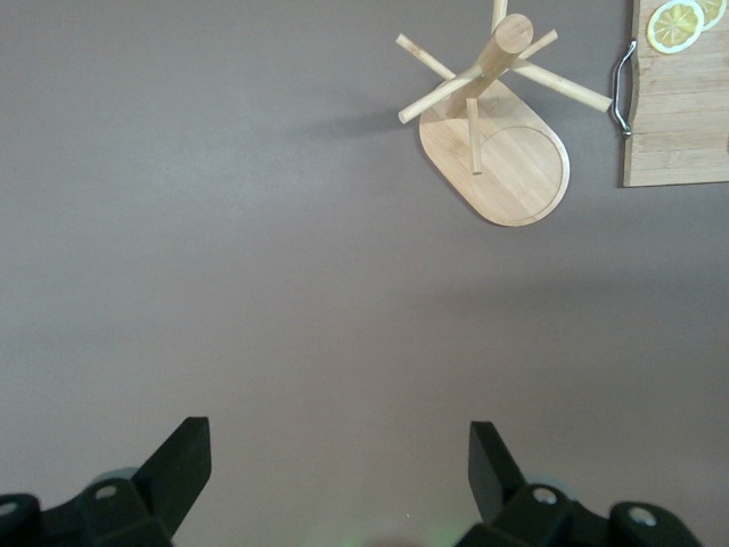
Say the depth of the point at x=229, y=87. Use cm.
From the viewpoint of this photo, the point at x=229, y=87 is 58 cm away.

How far is the point at x=21, y=309 from me, looking through this camera, in cm?
Along the camera's viewing axis, the point at x=21, y=309 is 65 cm out.

Kindly provide the distance between the point at x=333, y=280 and the point at x=527, y=146. Use cm.
Straight-line distance, the point at x=333, y=280 to the point at x=527, y=146: 31 cm.

Which is at less depth: the point at x=524, y=18 or the point at x=422, y=349?
Measured from the camera, the closer of the point at x=524, y=18 and the point at x=422, y=349 is the point at x=524, y=18.

Please report the distance between the lens and the point at x=527, y=146. Use cm.
In camera coordinates, the point at x=527, y=146 has a depth of 56 cm.

How much distance separates the camera from the point at x=333, y=280, in cm?
In camera coordinates, the point at x=333, y=280 has a depth of 62 cm.

The point at x=292, y=18 is how far from the camera, in cm?
From the lens, the point at x=292, y=18 is about 56 cm away.

